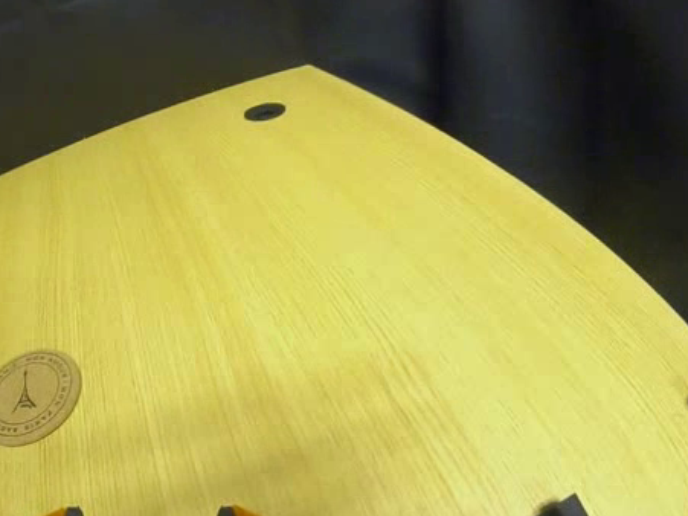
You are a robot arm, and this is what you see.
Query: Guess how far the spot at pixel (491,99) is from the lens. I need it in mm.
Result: About 730 millimetres from the camera.
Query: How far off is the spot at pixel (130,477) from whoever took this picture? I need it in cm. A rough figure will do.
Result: Somewhere near 24 centimetres.
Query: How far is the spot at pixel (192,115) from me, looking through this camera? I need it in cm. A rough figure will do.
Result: Its depth is about 66 centimetres.
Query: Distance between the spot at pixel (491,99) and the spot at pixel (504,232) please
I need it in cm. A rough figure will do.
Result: About 43 centimetres.
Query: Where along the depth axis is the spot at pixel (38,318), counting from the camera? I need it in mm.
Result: 354 millimetres, roughly.
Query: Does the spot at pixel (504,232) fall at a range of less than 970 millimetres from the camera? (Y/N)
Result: Y.
